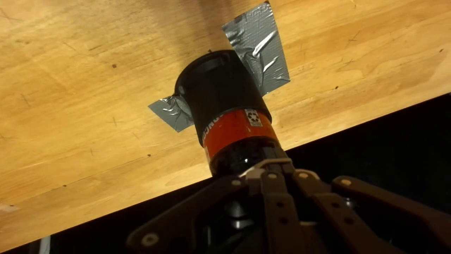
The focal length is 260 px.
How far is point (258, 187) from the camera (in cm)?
12.0
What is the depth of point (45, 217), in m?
0.450
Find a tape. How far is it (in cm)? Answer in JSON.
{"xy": [262, 49], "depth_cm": 28.0}
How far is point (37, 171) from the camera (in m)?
0.343
